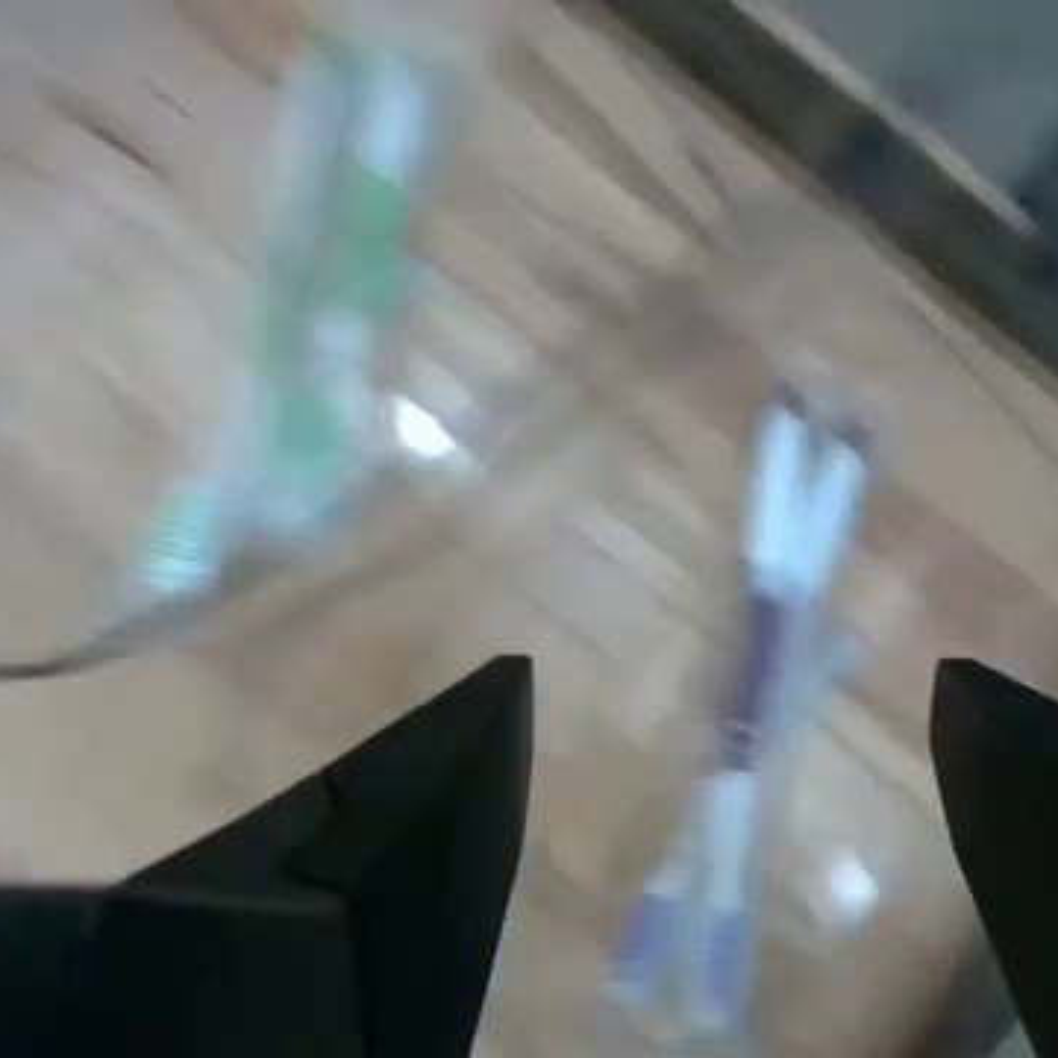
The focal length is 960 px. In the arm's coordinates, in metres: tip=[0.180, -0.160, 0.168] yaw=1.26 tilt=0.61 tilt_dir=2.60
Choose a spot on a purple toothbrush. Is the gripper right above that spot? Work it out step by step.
Purple toothbrush: at (765, 648)
Spot straight below the gripper: (584, 735)
Error right in the image ~ 0.056 m
Error up in the image ~ 0.028 m
Image right, in the arm's axes = (cos(yaw), sin(yaw)) = (cos(1.26), sin(1.26)) = (0.306, 0.952)
Image up, in the arm's axes = (-sin(yaw), cos(yaw)) = (-0.952, 0.306)
Move = error right * image right + error up * image up = 0.056 * (0.306, 0.952) + 0.028 * (-0.952, 0.306) = (-0.010, 0.062) m
New position = tip + move = (0.180, -0.160) + (-0.010, 0.062) = (0.170, -0.098) m
Distance to move = sqrt((-0.010)**2 + 0.062**2) = 0.063 m
Lined up (within 0.02 m)? 0.063 >= 0.02, so no
